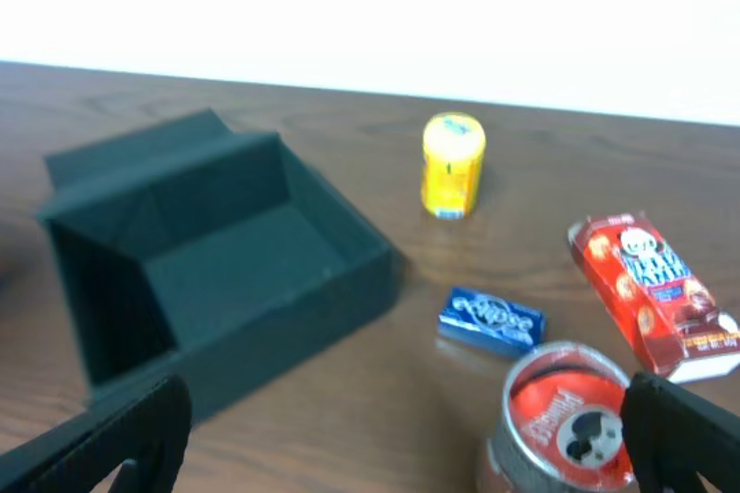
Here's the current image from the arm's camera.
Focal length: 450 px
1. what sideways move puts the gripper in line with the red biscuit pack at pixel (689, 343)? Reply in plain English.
The horizontal offset in the image from the tool tip to the red biscuit pack at pixel (689, 343) is 19.5 cm right.
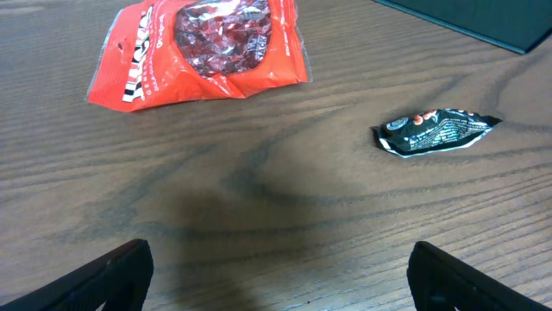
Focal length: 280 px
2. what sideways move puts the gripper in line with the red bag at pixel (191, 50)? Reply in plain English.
The horizontal offset in the image from the tool tip to the red bag at pixel (191, 50) is 6.2 cm left.
